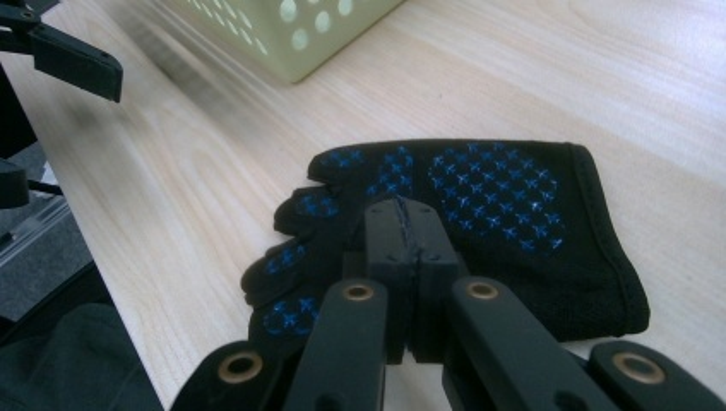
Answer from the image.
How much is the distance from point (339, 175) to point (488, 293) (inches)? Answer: 3.5 inches
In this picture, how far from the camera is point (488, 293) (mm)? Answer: 69 millimetres
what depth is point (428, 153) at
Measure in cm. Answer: 13.6 centimetres
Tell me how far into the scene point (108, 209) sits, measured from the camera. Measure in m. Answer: 0.184 metres
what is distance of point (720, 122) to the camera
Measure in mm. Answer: 137 millimetres
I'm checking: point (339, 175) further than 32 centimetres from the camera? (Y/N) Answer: N
